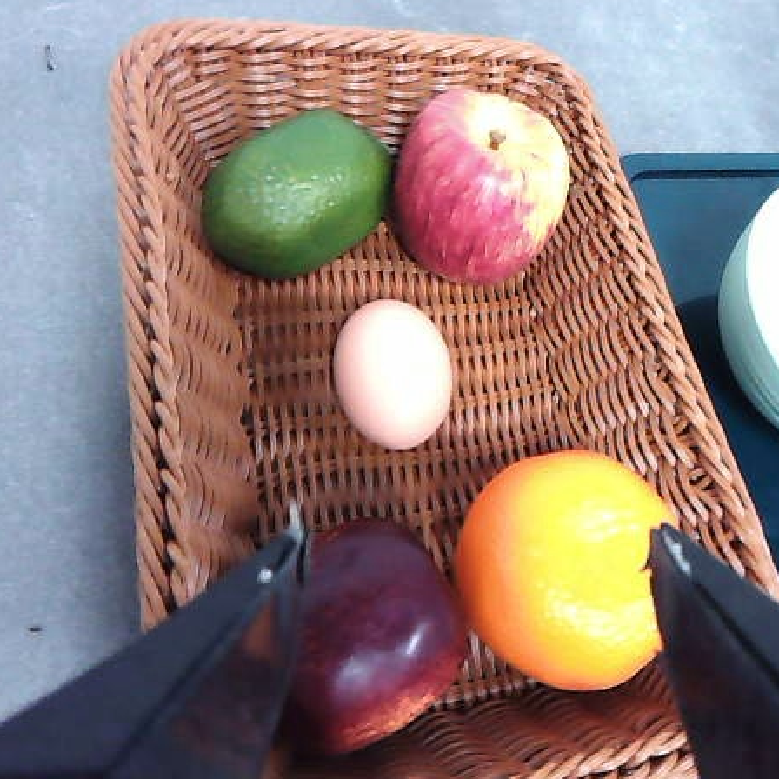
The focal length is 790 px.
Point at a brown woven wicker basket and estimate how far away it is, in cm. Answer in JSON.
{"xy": [188, 381], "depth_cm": 25.6}
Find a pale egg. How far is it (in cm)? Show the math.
Location: (392, 374)
Edge pixels: (392, 299), (392, 449)
Size in the image = 449 − 299 = 150 px
Real size ≈ 5.7 cm
Depth = focal length × real size / size in the image = 790 × 5.7 / 150 = 30.0 cm
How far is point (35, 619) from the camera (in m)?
0.26
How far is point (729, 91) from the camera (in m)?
0.49
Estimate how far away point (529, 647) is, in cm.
24.6
